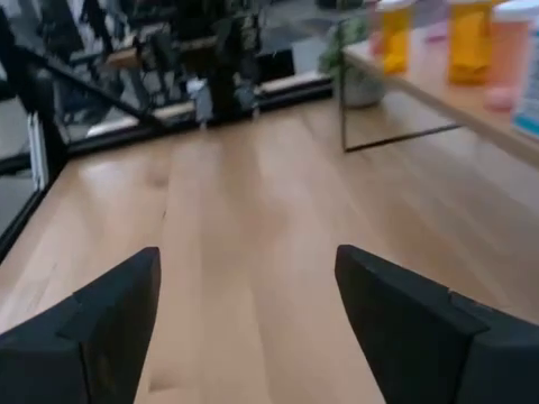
1. To center the pink bottle at (505, 43) on the gripper's axis, what sideways and vertical motion is required in centimeters? Roughly is fine. Just the number. Use signs: + is left and up.
(-16, 7)
2. Would the gripper still be short of the pink bottle at (505, 43) after advancing 30 cm in the direction it points?
no
